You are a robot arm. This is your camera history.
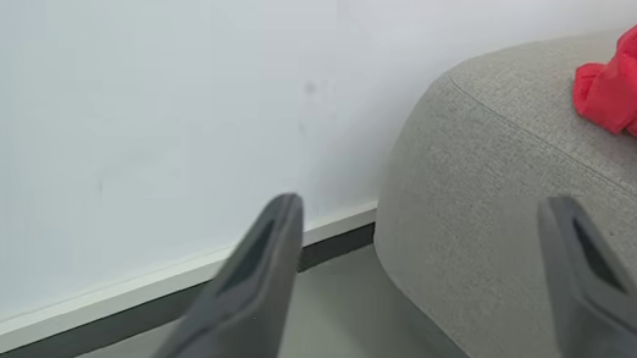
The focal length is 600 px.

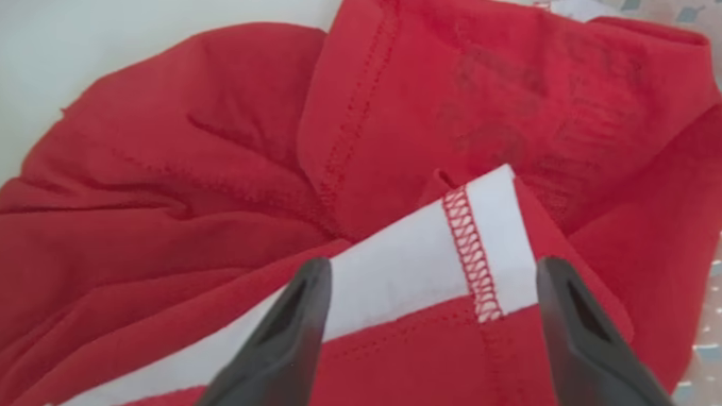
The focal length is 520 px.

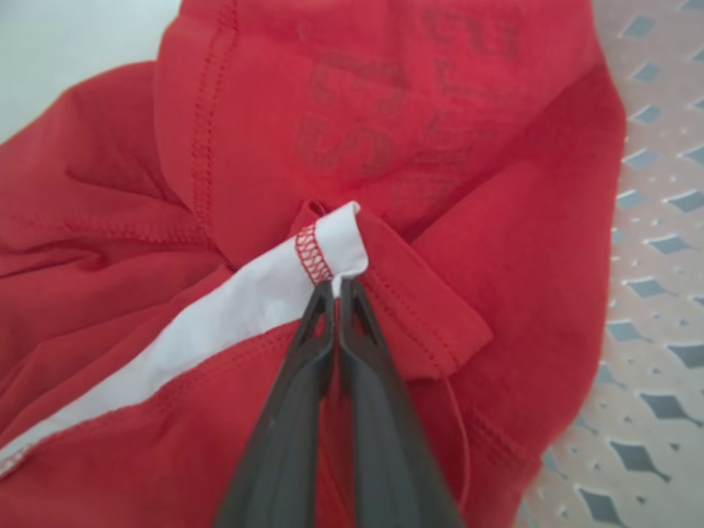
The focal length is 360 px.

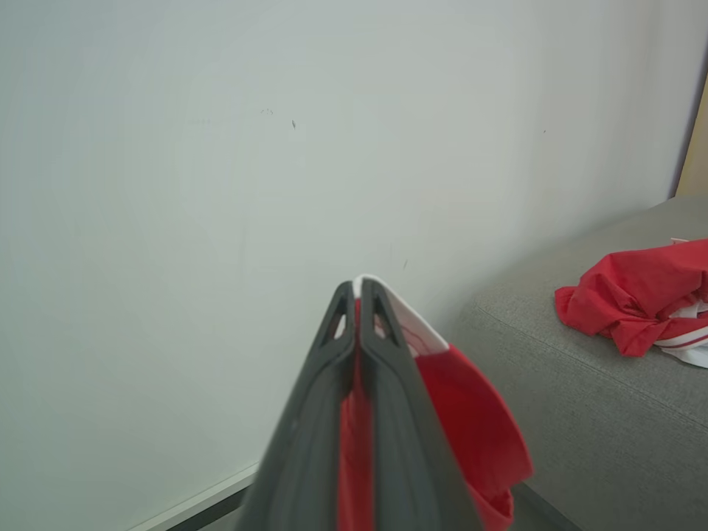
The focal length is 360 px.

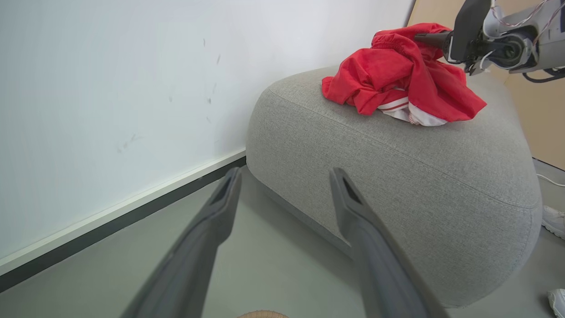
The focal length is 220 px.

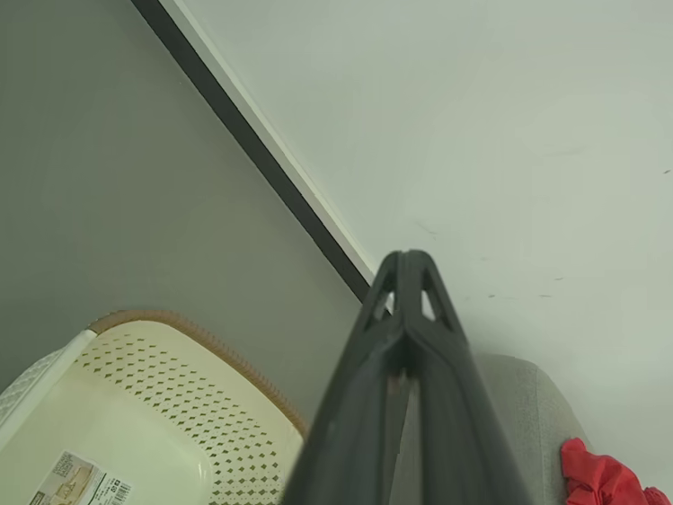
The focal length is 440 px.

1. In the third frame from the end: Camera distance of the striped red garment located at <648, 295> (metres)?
0.389 meters
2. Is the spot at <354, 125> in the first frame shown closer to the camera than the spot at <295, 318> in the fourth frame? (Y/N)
N
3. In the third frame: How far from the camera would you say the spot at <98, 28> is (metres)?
0.128 meters
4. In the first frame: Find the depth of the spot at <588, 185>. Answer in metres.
0.419 meters
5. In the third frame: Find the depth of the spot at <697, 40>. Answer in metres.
0.086 meters
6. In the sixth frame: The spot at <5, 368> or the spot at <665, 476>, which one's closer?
the spot at <5, 368>
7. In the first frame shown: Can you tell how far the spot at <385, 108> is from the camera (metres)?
0.713 meters
